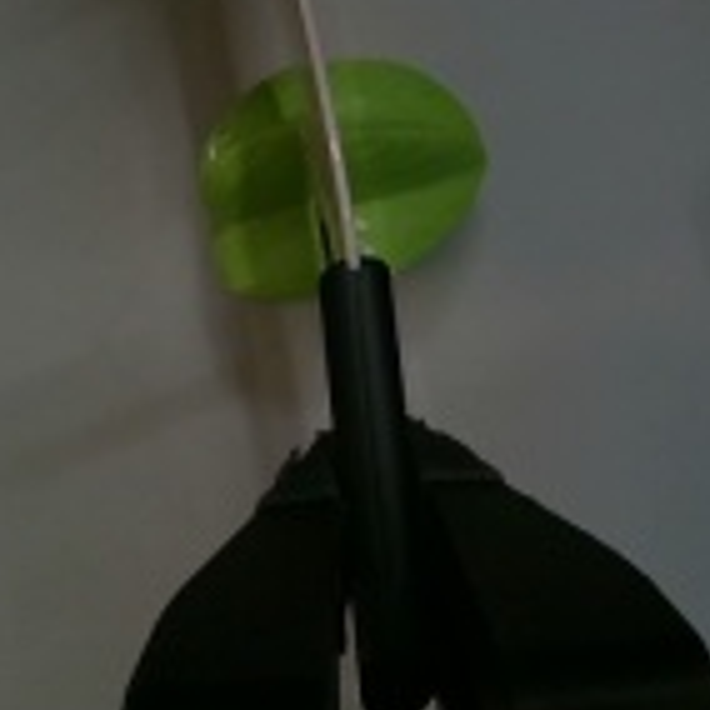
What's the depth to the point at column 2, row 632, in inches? ~8.9 in
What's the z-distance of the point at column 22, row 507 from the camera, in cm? ~23.0 cm
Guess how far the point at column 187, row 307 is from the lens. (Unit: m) ~0.234 m
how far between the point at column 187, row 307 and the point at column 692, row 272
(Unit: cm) ~14.7 cm
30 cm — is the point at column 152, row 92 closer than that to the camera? yes
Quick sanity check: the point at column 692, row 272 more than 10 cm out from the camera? yes
